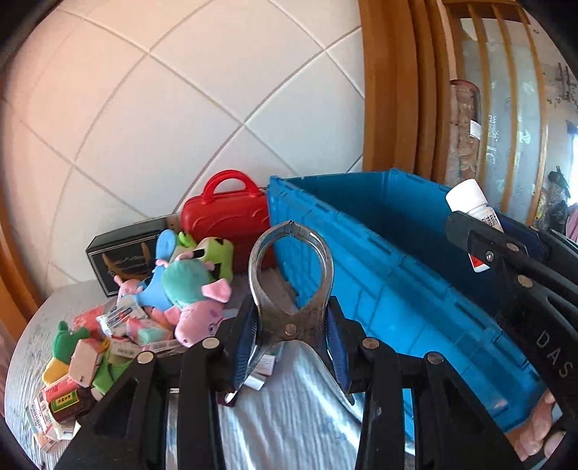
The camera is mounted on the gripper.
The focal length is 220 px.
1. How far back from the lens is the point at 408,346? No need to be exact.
Approx. 17 centimeters
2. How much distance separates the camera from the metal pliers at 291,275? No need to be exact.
Approx. 44 centimeters
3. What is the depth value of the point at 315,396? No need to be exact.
Approx. 32 centimeters
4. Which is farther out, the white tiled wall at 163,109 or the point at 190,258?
The white tiled wall at 163,109
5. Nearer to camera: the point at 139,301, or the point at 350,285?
The point at 350,285
